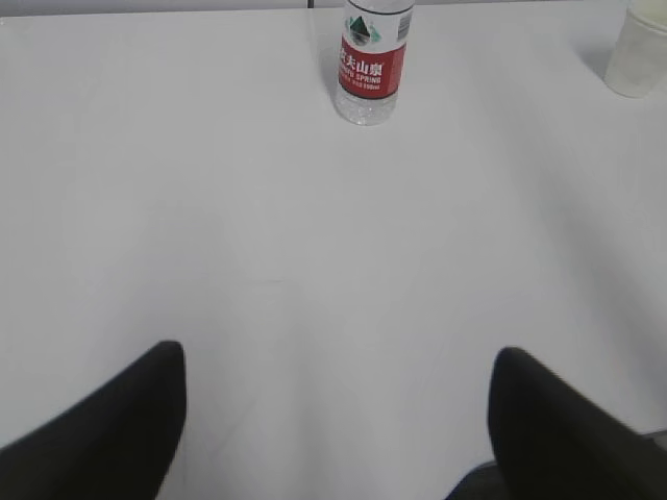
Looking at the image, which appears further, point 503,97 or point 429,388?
point 503,97

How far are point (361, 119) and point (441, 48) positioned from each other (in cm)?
17.9

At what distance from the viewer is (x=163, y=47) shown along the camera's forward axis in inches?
23.39

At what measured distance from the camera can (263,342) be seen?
14.17 inches

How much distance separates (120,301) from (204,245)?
0.246 ft

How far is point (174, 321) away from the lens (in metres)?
0.368

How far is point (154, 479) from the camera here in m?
0.082

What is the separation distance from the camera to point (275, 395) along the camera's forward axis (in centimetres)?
33.6

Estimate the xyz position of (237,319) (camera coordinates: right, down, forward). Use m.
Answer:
(-0.070, 0.062, 0.370)

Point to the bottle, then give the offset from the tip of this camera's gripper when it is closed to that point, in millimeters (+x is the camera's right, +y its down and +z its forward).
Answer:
[372,61], offset (33, -186, 344)

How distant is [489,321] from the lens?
1.241 feet

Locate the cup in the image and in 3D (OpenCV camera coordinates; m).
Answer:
(637, 53), at (0.319, -0.189, 0.544)

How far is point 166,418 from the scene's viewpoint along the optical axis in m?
0.087

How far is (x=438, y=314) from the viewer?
0.380 meters

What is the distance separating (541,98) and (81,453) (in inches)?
22.85

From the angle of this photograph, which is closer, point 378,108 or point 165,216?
point 165,216

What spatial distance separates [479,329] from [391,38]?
25.7 centimetres

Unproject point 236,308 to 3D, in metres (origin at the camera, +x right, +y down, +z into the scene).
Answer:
(-0.072, 0.056, 0.376)

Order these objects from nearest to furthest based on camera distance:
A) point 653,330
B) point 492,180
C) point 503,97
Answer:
point 653,330 < point 492,180 < point 503,97
